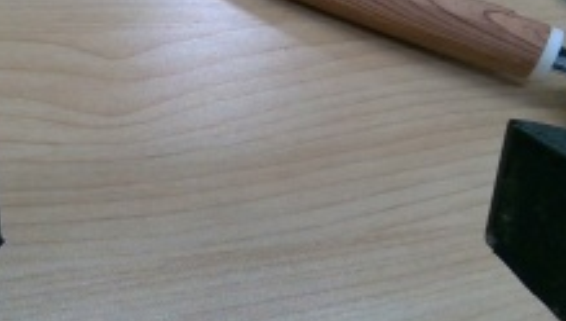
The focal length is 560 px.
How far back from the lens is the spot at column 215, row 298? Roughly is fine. 13 centimeters
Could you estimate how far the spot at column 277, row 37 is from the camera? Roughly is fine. 19 centimeters
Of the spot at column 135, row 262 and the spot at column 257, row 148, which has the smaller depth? the spot at column 135, row 262
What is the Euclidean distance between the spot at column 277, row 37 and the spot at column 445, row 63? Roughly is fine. 6 centimeters
